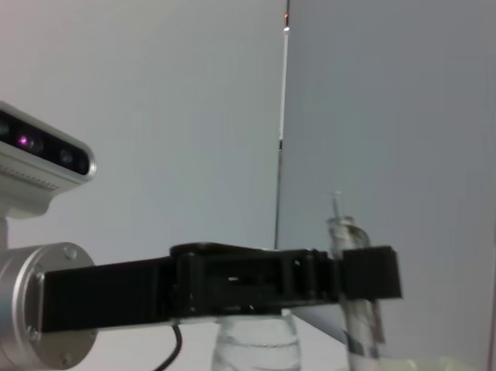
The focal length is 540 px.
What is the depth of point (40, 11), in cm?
66.7
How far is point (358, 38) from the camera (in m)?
0.671
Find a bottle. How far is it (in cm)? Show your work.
Location: (255, 348)
Edge pixels: (215, 340), (298, 340)
Apparent span = 298 − 215 = 83 px
Actual span ≈ 5.4 cm
Distance = focal length × actual span ÷ apparent span = 540 × 5.4 ÷ 83 = 35.1 cm
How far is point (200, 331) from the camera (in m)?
0.691
